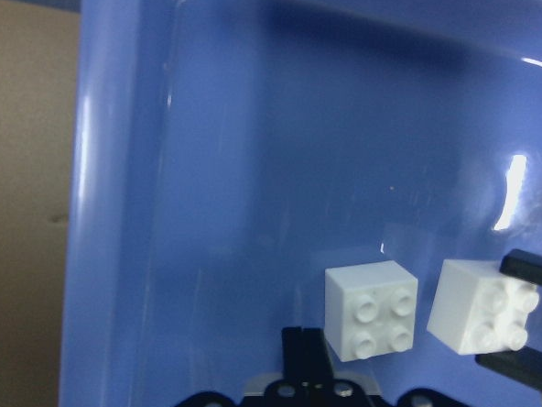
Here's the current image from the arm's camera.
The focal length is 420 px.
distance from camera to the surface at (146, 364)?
It's 0.165 metres away.

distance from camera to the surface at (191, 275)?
It's 0.160 metres away.

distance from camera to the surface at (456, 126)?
It's 0.173 metres away.

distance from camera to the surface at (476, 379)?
It's 0.214 metres away.

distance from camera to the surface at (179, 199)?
It's 0.152 metres away.

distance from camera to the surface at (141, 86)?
It's 0.120 metres away.

